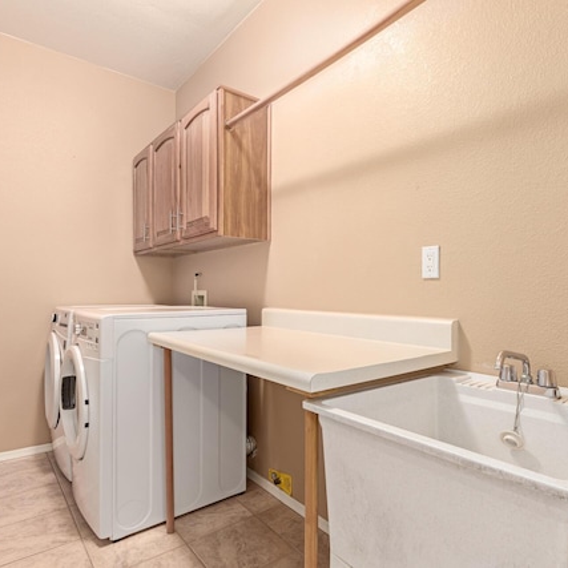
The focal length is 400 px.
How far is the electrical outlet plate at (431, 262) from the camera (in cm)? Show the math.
Opposite edges: (430, 245), (430, 280)
Actual span ≈ 11.7 cm
Span in the image = 280 - 245 = 35 px
Depth = focal length × actual span / span in the image = 400 × 11.7 / 35 = 133.7 cm
